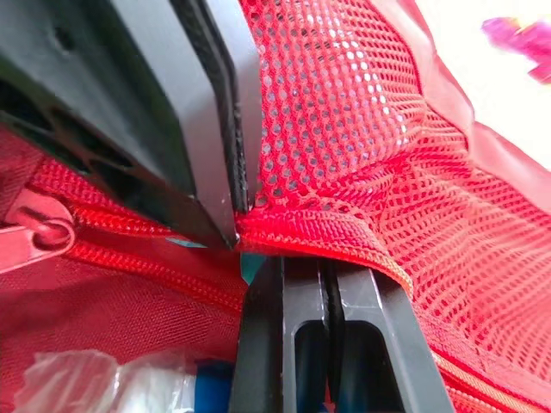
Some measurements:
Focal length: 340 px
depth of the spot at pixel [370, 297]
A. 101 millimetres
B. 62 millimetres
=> B
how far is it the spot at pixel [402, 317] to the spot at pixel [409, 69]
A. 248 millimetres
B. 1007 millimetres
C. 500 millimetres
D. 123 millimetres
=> D
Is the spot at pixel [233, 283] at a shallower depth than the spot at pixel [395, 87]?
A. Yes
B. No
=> A
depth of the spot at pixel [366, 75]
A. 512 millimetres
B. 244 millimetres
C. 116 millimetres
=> C
